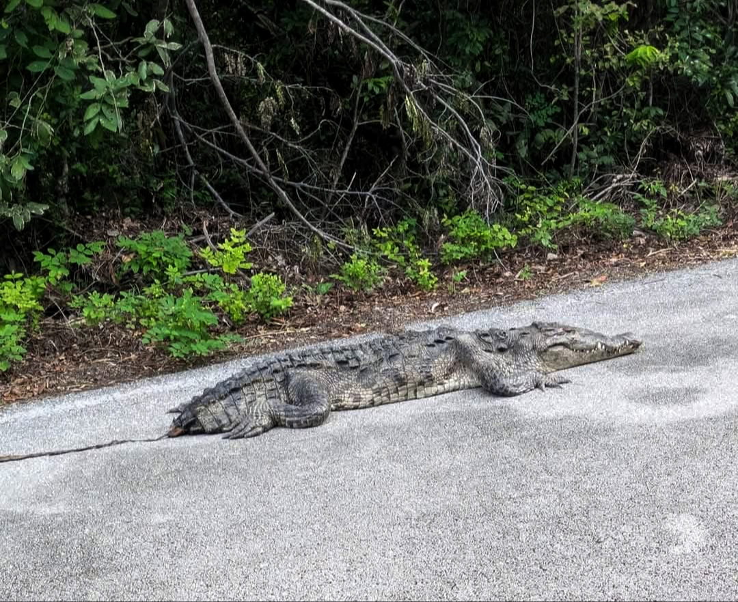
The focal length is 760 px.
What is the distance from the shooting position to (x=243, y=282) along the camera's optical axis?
6.75 m

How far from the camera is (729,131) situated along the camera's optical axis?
8.65m

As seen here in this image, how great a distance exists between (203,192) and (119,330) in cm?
275

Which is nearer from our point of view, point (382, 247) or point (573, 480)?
point (573, 480)

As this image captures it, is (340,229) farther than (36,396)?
Yes

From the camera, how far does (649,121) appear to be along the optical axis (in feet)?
28.1

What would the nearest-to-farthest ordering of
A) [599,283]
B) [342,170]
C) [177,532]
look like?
[177,532] → [599,283] → [342,170]

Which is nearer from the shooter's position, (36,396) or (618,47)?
(36,396)

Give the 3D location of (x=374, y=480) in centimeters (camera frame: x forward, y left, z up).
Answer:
(311, -2, -74)

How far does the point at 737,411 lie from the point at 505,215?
172 inches

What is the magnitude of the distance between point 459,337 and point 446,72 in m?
4.86

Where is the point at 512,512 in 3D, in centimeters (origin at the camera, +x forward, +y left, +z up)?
(275, -52, -77)

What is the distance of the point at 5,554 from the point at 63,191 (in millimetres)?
5309

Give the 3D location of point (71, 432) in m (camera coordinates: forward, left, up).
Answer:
(4.09, 1.61, -0.71)

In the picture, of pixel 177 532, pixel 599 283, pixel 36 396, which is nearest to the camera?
pixel 177 532

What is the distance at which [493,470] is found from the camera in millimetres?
3084

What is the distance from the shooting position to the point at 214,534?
9.22 ft

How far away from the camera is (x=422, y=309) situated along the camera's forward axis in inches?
237

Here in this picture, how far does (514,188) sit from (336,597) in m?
6.56

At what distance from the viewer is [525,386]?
3.95 m

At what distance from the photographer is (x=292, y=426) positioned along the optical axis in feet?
12.4

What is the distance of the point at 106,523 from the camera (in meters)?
2.97

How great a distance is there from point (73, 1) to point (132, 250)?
7.96 feet
